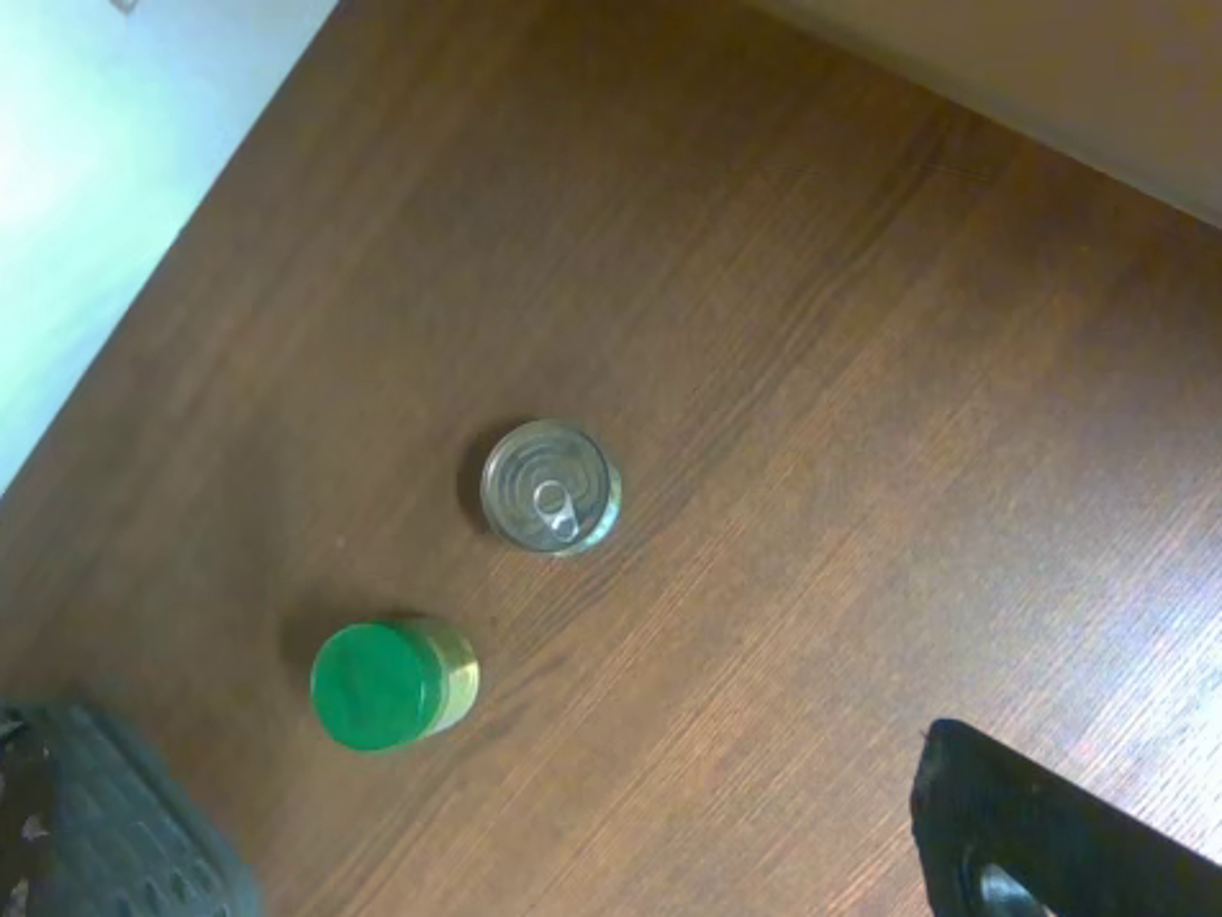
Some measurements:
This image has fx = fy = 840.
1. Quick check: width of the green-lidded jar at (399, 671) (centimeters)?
I'd say 6.0 cm.
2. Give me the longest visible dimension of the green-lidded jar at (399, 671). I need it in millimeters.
Best guess, 96 mm.
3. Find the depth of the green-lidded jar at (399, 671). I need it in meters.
The camera is 0.422 m from the green-lidded jar at (399, 671).
